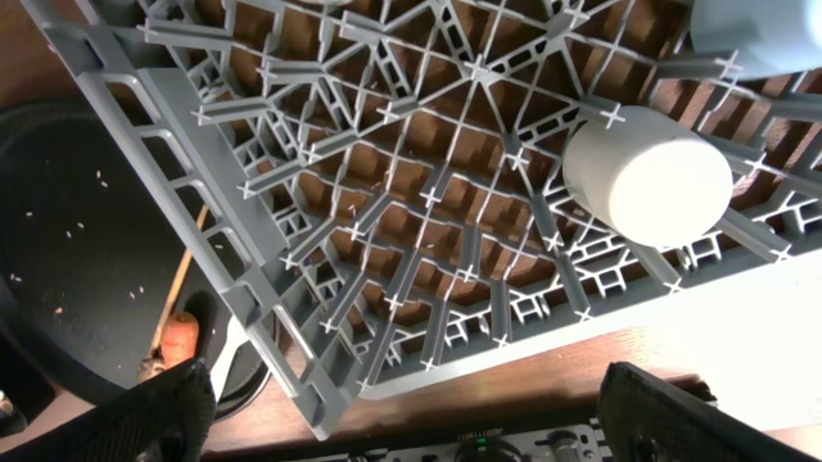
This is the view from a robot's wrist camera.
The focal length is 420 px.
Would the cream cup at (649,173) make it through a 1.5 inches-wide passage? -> no
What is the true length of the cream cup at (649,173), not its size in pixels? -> around 3.9 inches
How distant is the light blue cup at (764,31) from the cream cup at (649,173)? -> around 3.3 inches
